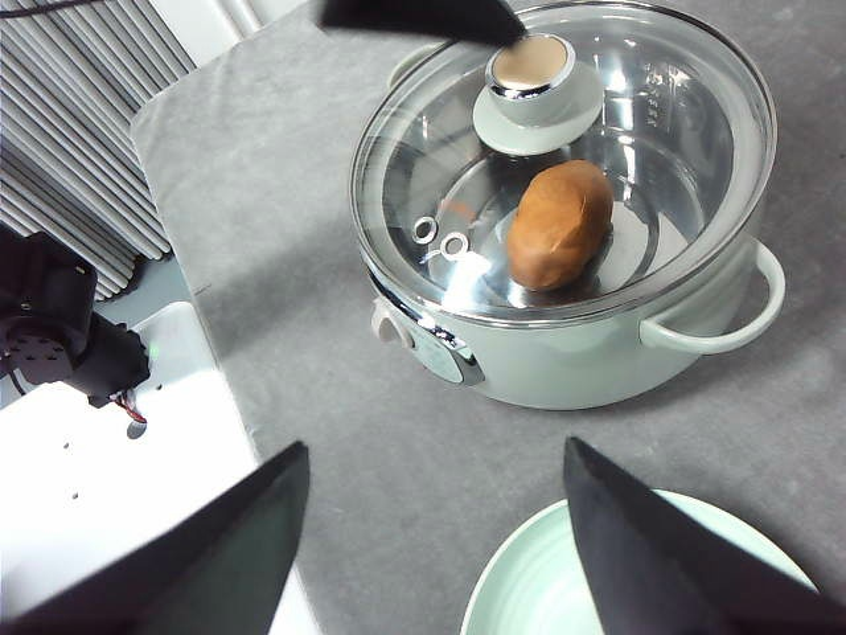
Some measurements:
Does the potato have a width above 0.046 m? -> Yes.
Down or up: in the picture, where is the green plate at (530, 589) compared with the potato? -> Down.
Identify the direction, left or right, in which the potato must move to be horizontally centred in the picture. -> Left.
